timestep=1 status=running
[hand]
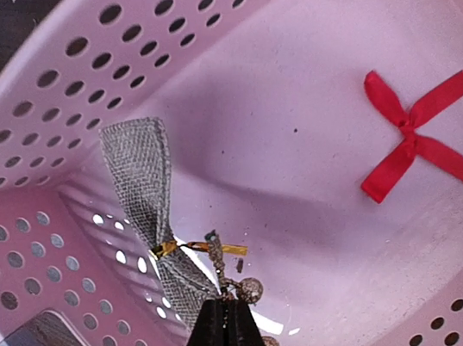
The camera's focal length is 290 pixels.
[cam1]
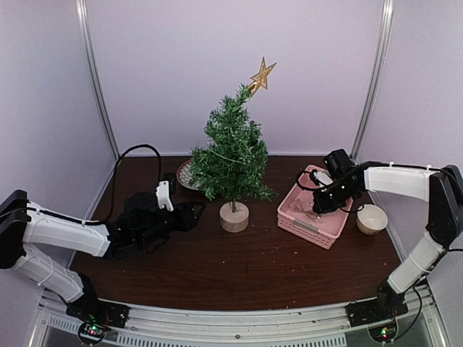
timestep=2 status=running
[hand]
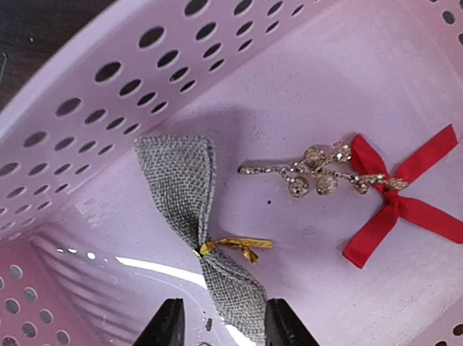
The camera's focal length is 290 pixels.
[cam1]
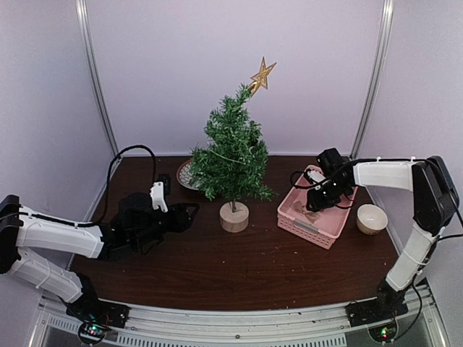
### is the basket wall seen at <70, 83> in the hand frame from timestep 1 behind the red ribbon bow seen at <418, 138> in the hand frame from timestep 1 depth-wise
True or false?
False.

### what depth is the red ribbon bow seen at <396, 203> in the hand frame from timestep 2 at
Approximately 13.2 cm.

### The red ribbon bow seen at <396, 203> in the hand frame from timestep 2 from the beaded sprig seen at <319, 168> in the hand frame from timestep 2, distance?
approx 4.7 cm

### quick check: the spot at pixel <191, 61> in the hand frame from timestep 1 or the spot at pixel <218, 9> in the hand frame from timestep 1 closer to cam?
That would be the spot at pixel <218, 9> in the hand frame from timestep 1.

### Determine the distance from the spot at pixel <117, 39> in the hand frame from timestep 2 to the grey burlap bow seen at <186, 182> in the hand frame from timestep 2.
Around 6.7 cm, point to point.

